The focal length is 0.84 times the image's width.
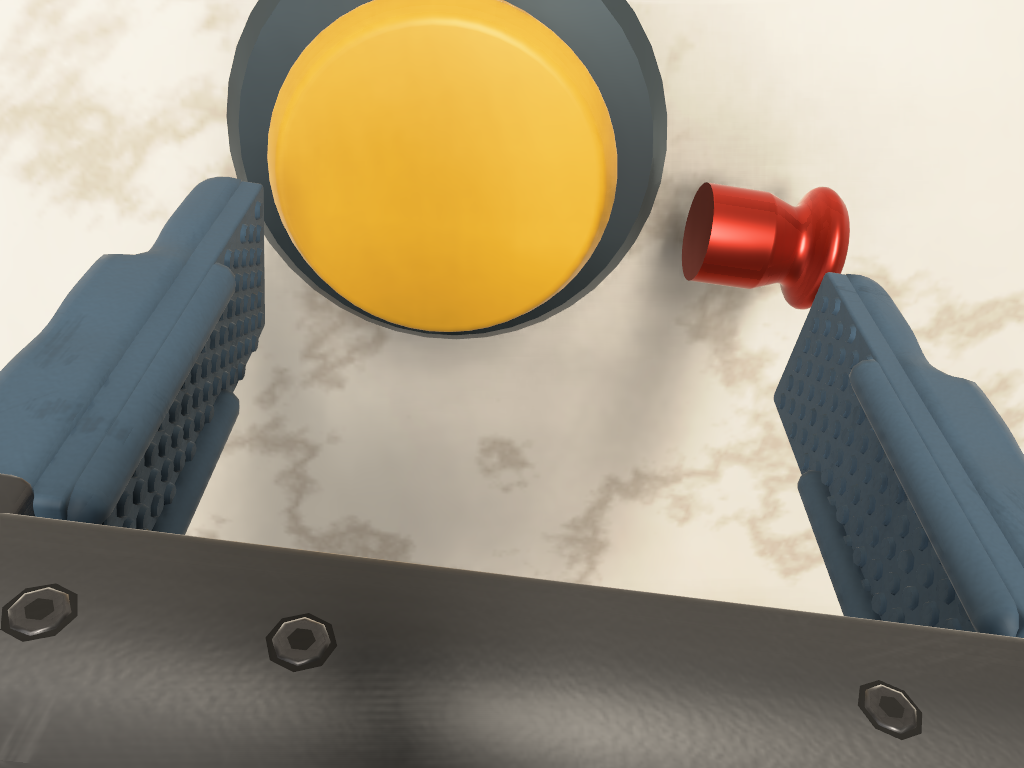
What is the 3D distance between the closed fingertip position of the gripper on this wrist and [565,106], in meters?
0.05

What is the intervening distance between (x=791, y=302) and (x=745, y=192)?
1.12 inches

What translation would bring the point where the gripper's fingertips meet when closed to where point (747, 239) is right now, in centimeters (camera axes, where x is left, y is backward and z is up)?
(-4.6, -3.2, 1.6)

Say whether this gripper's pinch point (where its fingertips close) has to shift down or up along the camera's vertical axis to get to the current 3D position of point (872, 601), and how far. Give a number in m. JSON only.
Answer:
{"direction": "down", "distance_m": 0.045}

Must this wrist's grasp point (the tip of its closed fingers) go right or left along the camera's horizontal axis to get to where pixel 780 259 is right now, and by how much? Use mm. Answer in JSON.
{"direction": "right", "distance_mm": 54}

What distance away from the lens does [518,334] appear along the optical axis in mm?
243

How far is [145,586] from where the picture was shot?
62mm

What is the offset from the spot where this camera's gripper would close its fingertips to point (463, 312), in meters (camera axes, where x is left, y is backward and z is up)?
(0.016, -0.055, 0.002)

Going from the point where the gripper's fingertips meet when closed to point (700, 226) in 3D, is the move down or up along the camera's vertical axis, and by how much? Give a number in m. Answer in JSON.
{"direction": "up", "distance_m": 0.020}

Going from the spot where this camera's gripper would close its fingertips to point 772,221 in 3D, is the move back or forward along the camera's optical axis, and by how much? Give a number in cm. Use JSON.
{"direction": "forward", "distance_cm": 3.2}

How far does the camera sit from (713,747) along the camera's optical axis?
0.06 metres

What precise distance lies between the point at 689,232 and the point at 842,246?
0.03 metres

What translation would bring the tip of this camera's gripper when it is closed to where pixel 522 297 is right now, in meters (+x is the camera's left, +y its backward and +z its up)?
(0.002, -0.053, 0.005)

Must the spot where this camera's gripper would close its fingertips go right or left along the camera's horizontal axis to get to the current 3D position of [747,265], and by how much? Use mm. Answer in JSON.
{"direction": "right", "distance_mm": 46}

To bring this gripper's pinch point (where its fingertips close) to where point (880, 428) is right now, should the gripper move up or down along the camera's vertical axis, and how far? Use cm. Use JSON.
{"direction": "down", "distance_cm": 2.1}

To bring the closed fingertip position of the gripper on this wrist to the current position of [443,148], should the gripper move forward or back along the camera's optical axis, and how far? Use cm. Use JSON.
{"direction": "forward", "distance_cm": 3.2}

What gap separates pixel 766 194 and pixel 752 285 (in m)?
0.02

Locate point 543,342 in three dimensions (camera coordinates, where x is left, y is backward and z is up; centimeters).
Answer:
(-0.9, -24.5, 1.2)

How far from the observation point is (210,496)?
0.902 feet

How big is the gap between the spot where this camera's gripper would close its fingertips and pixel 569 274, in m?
0.05
